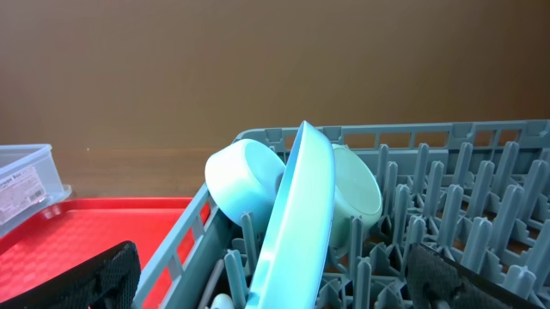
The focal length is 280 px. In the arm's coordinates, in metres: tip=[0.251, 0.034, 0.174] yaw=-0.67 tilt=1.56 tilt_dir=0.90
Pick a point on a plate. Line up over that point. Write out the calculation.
Plate: at (300, 206)
Where the gripper would land: (274, 275)
Gap right in the picture ≈ 0.012 m
Gap up in the picture ≈ 0.024 m
Picture right, in the arm's axes = (cos(yaw), sin(yaw)) = (cos(-0.67), sin(-0.67)) = (0.784, -0.621)
Picture up, in the arm's axes = (-sin(yaw), cos(yaw)) = (0.621, 0.784)
Move = gap right × picture right + gap up × picture up = 0.012 × (0.784, -0.621) + 0.024 × (0.621, 0.784) = (0.024, 0.011) m
New position = tip + move = (0.251, 0.034) + (0.024, 0.011) = (0.275, 0.045) m
Distance to move = √(0.024² + 0.011²) = 0.026 m
Lined up before moving (within 0.02 m)? 0.026 ≥ 0.02, so no
